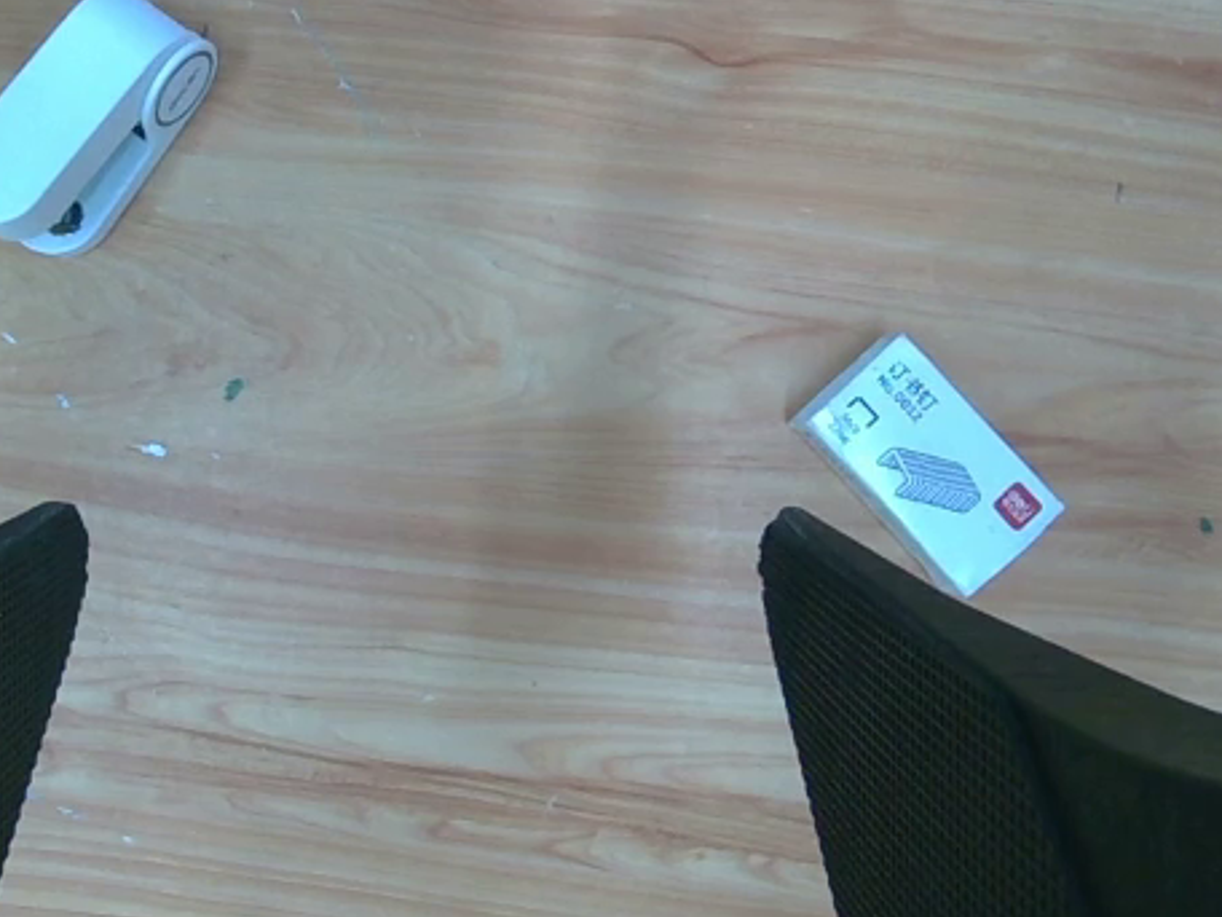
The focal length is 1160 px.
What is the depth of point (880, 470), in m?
0.259
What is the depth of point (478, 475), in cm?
28.2
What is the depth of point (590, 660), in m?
0.280
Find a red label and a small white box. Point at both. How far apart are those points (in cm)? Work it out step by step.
Red label: at (1014, 505), depth ≈ 25.7 cm
Small white box: at (888, 424), depth ≈ 25.9 cm
Offset across the image ≈ 3.3 cm
Depth offset = 25.9 - 25.7 = 0.2 cm
Straight-line distance = √(offset across the image² + depth offset²) = √(3.3² + 0.2²) = 3.3 cm
